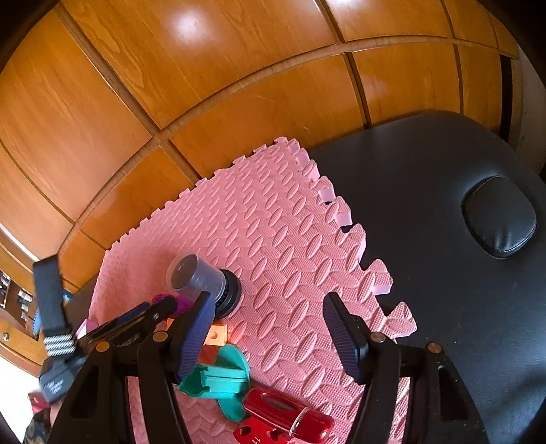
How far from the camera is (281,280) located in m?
0.20

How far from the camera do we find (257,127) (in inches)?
14.11

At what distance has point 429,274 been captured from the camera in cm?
14.5

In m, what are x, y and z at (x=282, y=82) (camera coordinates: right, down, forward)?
(0.025, -0.276, 0.297)

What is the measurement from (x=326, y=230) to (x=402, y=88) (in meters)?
0.41

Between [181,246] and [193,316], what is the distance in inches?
9.66

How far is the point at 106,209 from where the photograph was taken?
0.40 m

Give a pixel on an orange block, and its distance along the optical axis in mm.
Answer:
[217,336], 173 mm

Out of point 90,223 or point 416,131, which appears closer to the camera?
point 416,131

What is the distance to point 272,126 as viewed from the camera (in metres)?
0.36

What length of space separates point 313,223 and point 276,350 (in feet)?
0.45

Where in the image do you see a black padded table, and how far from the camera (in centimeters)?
(444, 239), 16.3 centimeters

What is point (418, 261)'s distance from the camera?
15.7 centimetres

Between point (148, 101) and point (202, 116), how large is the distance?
0.11 metres

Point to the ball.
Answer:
(183,302)

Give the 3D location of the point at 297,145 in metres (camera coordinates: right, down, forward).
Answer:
(0.049, -0.161, 0.337)

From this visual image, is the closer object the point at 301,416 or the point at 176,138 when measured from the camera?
the point at 301,416

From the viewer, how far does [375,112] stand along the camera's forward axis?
1.139 ft

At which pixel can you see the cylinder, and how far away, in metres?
[201,280], 0.182 metres

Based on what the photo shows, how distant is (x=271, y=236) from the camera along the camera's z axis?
24.4 cm

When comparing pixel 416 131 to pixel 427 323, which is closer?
pixel 427 323
